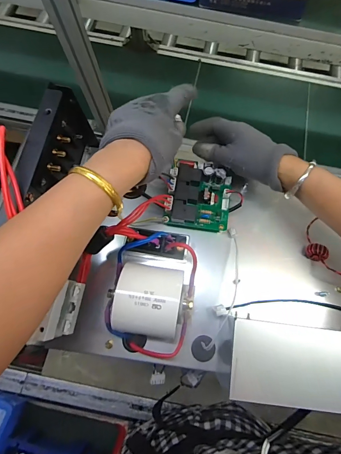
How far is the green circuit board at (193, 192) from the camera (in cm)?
41.5
